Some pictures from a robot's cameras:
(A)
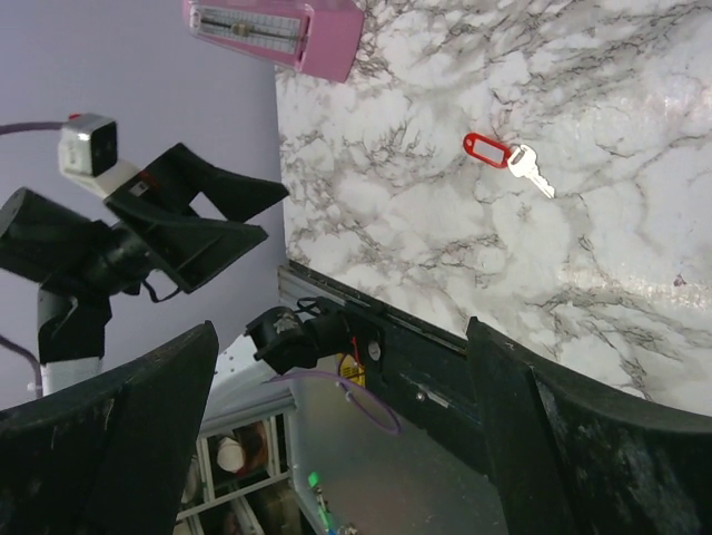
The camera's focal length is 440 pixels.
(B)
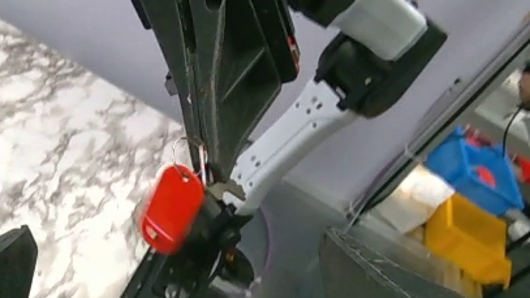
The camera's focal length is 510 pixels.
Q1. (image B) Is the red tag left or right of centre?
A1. left

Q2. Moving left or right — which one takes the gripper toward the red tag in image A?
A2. right

